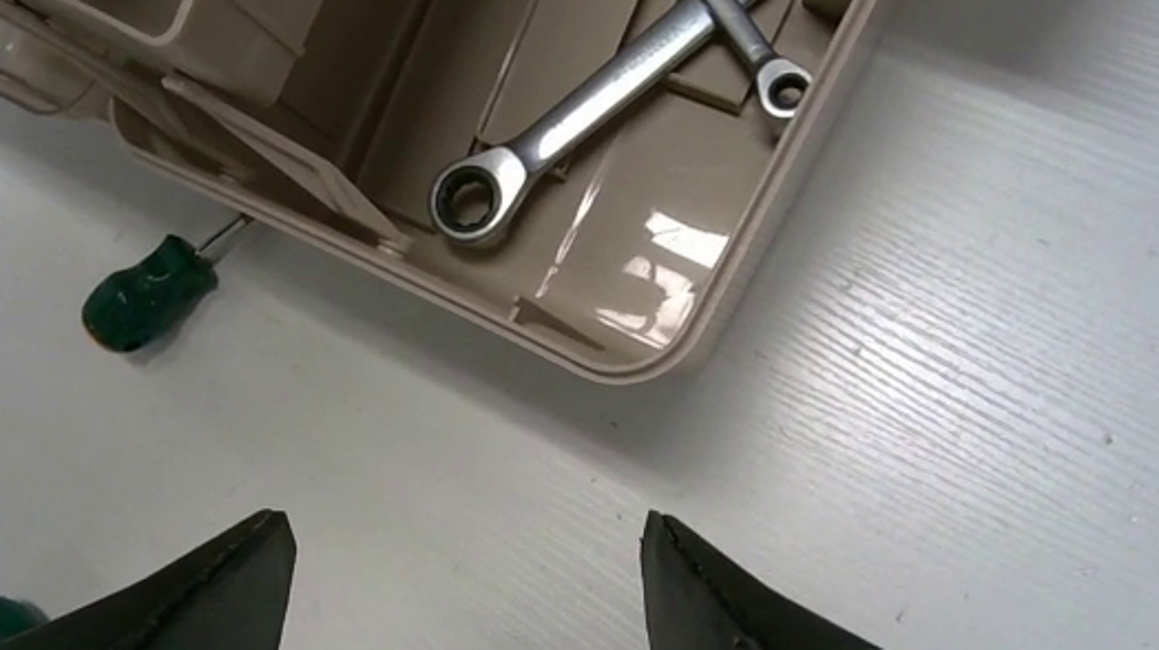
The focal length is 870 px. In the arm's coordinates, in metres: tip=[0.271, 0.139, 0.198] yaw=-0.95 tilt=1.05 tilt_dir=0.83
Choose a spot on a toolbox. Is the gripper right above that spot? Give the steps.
Toolbox: pixel (293, 51)
Spot straight below the gripper: (656, 539)
Gap right in the image: about -0.077 m
Gap up in the image: about 0.135 m
Image right, in the arm's axes = (cos(yaw), sin(yaw)) = (cos(-0.95), sin(-0.95)) = (0.582, -0.813)
Image up, in the arm's axes = (-sin(yaw), cos(yaw)) = (0.813, 0.582)
Move = gap right * image right + gap up * image up = -0.077 * (0.582, -0.813) + 0.135 * (0.813, 0.582) = (0.065, 0.141) m
New position = tip + move = (0.271, 0.139) + (0.065, 0.141) = (0.336, 0.280) m
Distance to move = sqrt(0.065^2 + 0.141^2) = 0.155 m
Lined up (within 0.02 m)? 0.155 >= 0.02, so no
